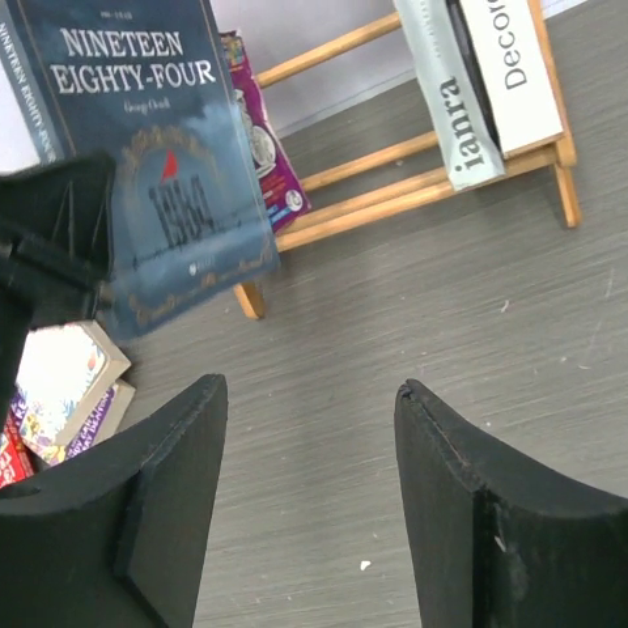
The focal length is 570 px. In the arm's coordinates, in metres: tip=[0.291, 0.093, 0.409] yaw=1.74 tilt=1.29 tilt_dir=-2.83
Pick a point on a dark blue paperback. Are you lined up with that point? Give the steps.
Dark blue paperback: pixel (115, 62)
Going straight down, the gripper lands at: (513, 500)
Gap right in the image ≈ -0.139 m
Gap up in the image ≈ 0.212 m
Image right, in the arm's axes = (cos(yaw), sin(yaw)) = (cos(1.74), sin(1.74)) = (-0.168, 0.986)
Image up, in the arm's axes = (-sin(yaw), cos(yaw)) = (-0.986, -0.168)
Move = gap right * image right + gap up * image up = -0.139 * (-0.168, 0.986) + 0.212 * (-0.986, -0.168) = (-0.186, -0.173) m
Target = tip + move = (0.291, 0.093) + (-0.186, -0.173) = (0.105, -0.080) m
Length of the move = sqrt((-0.186)^2 + (-0.173)^2) = 0.254 m
Lined up (within 0.02 m)? 0.254 >= 0.02, so no
